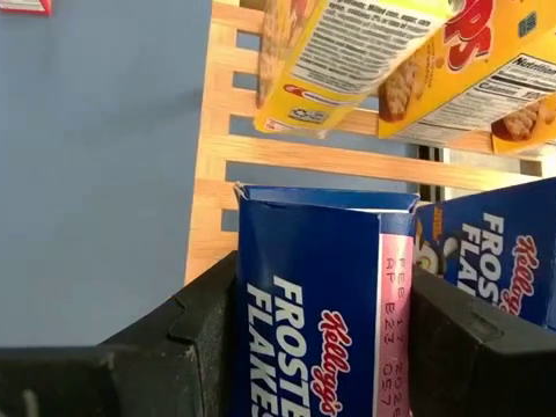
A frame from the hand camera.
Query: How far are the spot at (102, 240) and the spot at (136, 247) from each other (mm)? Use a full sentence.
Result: The distance of the spot at (102, 240) from the spot at (136, 247) is about 30mm.
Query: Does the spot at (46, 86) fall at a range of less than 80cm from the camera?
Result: Yes
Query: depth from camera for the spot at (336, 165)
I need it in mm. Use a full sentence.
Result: The estimated depth of the spot at (336, 165) from the camera is 224mm.
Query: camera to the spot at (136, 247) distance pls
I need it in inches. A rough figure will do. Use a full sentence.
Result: The spot at (136, 247) lies at roughly 14in from the camera.
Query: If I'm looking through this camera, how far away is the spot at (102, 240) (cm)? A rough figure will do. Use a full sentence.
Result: Seen from the camera, the spot at (102, 240) lies at a depth of 35cm.
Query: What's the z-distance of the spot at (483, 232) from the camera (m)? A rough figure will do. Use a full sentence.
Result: The camera is separated from the spot at (483, 232) by 0.13m.
